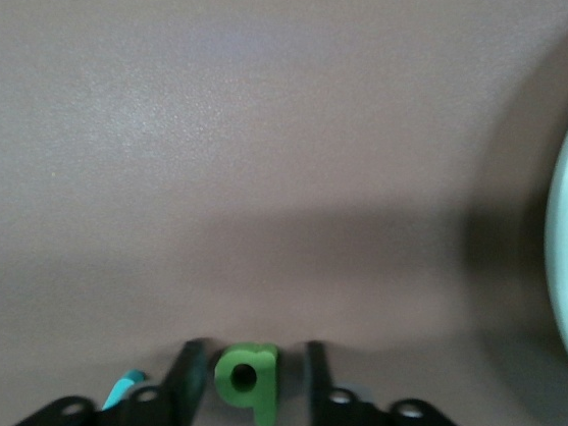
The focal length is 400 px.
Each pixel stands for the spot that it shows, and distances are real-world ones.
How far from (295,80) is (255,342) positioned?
0.338 feet

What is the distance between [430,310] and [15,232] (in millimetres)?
167

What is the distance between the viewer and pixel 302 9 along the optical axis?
0.14 meters

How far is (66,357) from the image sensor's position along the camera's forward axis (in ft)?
0.53

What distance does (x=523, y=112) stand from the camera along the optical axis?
144 mm

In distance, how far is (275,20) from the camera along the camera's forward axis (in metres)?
0.15

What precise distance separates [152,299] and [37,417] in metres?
0.06

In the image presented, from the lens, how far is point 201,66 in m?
0.15

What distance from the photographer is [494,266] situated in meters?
0.15

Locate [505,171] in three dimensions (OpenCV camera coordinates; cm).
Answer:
(8.2, -1.5, 14.6)

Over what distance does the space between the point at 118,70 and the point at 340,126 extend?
8.6 centimetres

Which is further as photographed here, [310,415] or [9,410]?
[9,410]

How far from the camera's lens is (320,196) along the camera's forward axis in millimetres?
150

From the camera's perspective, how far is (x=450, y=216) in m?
0.15

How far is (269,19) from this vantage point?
146mm

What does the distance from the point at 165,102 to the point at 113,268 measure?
0.224 ft

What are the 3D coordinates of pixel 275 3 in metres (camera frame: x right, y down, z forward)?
(-0.003, -0.077, 0.145)

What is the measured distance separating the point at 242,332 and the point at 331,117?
91mm

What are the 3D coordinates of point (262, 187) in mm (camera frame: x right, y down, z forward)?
(-8, -10, 151)

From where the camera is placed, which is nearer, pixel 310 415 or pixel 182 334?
pixel 310 415
